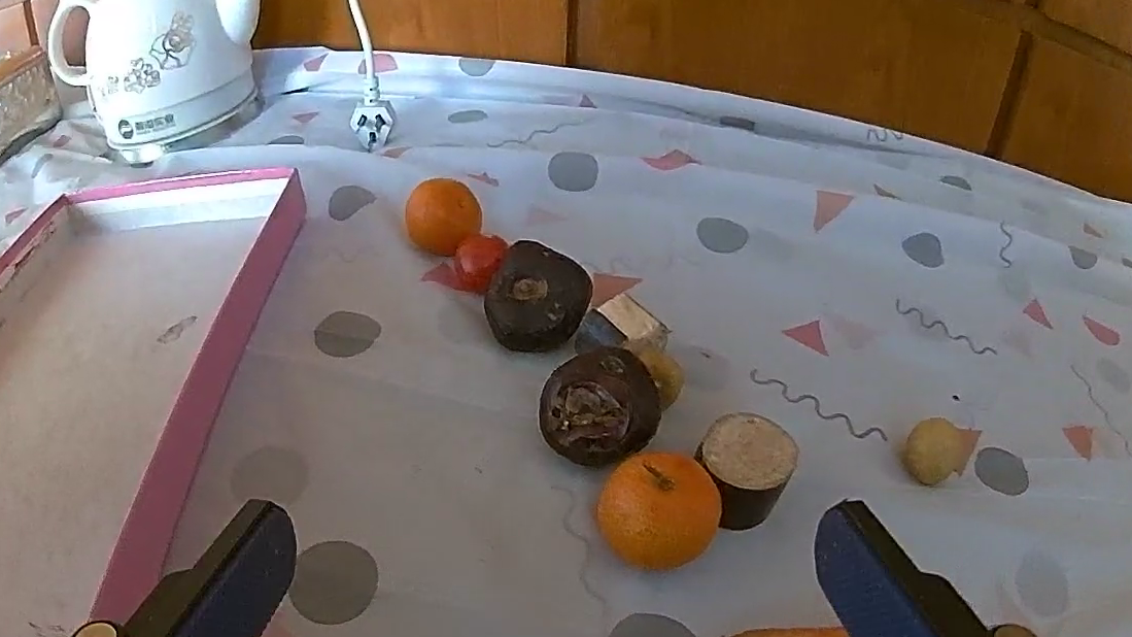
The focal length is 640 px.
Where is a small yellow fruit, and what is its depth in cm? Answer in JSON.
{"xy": [936, 449], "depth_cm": 22.0}
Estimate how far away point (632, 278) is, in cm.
32.5
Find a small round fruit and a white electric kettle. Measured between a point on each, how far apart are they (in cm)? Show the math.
Small round fruit: pixel (444, 212), depth ≈ 31.3 cm
White electric kettle: pixel (169, 31), depth ≈ 38.6 cm
Gap in the image plane ≈ 28.9 cm
Depth gap = 38.6 − 31.3 = 7.3 cm
Straight-line distance = √(gap in the image plane² + depth gap²) = √(28.9² + 7.3²) = 29.8 cm
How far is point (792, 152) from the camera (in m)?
0.442
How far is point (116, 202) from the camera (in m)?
0.335
